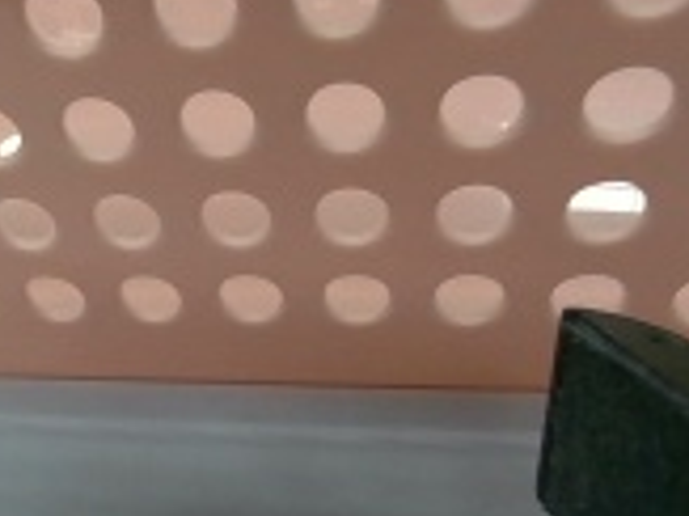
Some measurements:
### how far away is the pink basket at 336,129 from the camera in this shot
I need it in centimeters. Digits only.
11

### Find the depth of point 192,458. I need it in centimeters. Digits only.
14

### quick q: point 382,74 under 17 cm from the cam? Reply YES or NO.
YES.

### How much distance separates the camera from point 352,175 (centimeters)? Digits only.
11

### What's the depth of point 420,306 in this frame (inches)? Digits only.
5

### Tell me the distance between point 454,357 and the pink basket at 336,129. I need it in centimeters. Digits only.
4

